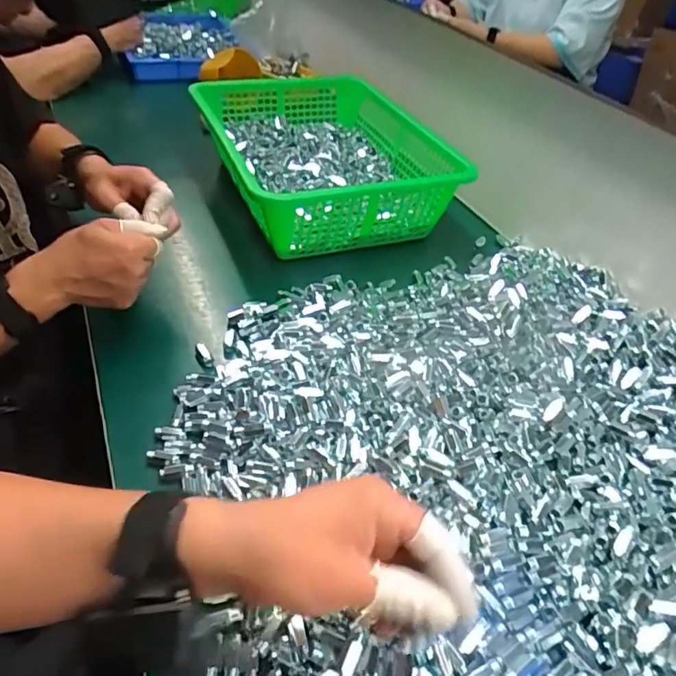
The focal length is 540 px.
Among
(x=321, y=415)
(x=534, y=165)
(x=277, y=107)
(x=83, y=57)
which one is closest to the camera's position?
(x=321, y=415)

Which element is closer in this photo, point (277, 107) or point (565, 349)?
point (565, 349)

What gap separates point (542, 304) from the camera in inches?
24.73

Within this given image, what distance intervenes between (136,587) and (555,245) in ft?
2.200

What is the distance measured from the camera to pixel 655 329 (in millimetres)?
573

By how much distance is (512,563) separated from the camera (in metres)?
0.407

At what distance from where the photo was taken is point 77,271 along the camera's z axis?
19.24 inches

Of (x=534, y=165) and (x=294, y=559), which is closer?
(x=294, y=559)

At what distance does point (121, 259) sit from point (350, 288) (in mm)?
258

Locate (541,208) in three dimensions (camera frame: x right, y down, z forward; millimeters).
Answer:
(288, -182, 763)

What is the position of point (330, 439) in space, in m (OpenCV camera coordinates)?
(-0.006, 0.087, 0.460)

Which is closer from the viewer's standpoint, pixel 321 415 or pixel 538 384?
pixel 321 415

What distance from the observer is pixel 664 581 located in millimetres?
395

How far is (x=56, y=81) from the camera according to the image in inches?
40.04

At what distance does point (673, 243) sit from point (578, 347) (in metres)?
0.211

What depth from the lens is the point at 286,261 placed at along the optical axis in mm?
714

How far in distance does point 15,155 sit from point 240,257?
10.83 inches

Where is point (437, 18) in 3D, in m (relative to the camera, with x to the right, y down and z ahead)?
(0.266, -0.850, 1.443)

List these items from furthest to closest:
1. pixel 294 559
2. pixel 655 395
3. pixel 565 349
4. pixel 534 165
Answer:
pixel 534 165 → pixel 565 349 → pixel 655 395 → pixel 294 559

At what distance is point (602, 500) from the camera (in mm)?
463

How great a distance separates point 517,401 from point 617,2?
1.312 meters

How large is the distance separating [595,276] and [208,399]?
1.525ft

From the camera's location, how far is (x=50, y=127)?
671mm
